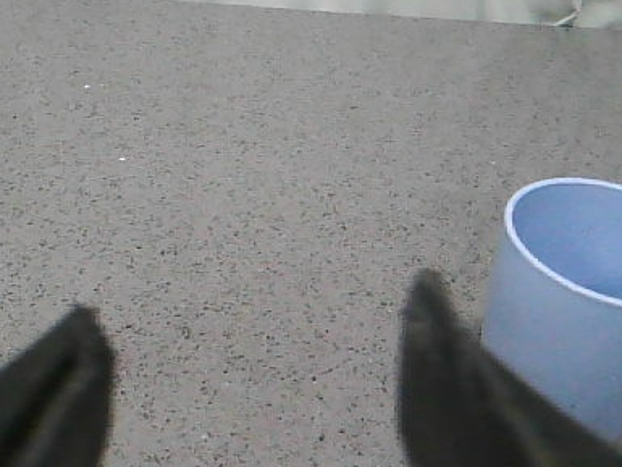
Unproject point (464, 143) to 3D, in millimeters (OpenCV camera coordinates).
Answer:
(109, -64, 565)

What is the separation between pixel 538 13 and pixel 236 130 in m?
0.363

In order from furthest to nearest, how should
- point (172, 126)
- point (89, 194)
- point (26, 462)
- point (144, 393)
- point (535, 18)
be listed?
point (535, 18) > point (172, 126) > point (89, 194) > point (144, 393) > point (26, 462)

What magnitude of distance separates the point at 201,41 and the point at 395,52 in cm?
16.7

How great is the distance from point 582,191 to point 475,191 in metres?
0.183

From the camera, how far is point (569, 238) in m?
0.347

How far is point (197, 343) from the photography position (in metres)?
0.386

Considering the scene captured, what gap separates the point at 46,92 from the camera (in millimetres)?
568

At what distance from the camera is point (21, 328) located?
1.251 feet

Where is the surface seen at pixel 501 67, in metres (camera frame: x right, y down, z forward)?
(0.161, -0.141, 0.675)

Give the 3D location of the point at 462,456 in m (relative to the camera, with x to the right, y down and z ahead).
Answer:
(0.018, 0.027, 0.099)

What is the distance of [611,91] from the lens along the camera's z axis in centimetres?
65.4

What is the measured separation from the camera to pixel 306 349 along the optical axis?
390 millimetres

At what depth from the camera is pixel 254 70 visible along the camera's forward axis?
62.7cm

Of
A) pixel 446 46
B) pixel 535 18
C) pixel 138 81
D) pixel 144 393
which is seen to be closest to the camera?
pixel 144 393

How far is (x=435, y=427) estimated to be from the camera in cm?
10.8

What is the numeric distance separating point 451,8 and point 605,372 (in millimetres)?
523

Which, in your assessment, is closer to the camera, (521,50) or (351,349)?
(351,349)

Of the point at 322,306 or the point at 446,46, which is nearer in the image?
the point at 322,306

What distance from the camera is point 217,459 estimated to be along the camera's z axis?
0.335m

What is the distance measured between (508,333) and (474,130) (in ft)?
0.956

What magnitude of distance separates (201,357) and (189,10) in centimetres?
42.9
